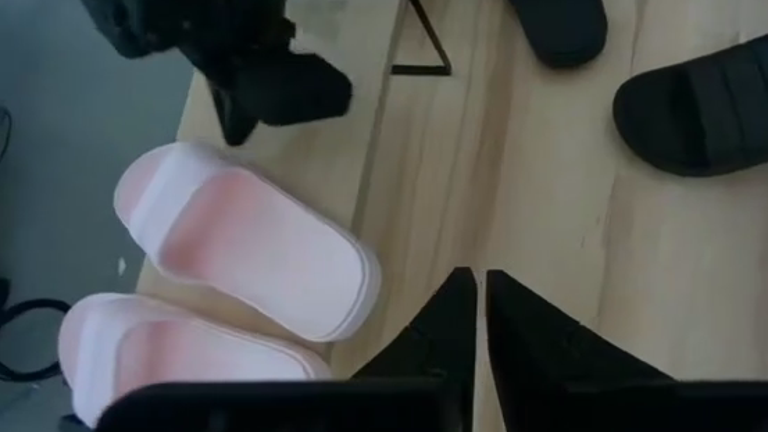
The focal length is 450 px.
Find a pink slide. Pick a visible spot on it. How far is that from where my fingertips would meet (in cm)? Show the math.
Where the fingertips would meet: at (480, 293), depth ~ 11.0 cm
Pink slide: at (228, 234), depth ~ 32.9 cm
Forward = object depth - fingertip depth = 32.9 - 11.0 = 21.9 cm
Right of the fingertips ~ -16.5 cm
Down from the fingertips ~ -0.5 cm
Straight-line distance = sqrt(forward**2 + right**2 + down**2) = sqrt(21.9**2 + (-16.5)**2 + (-0.5)**2) = 27.4 cm
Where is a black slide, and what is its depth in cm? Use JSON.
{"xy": [721, 113], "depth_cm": 36.3}
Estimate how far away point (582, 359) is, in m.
0.063
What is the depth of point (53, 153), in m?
1.791
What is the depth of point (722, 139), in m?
0.359
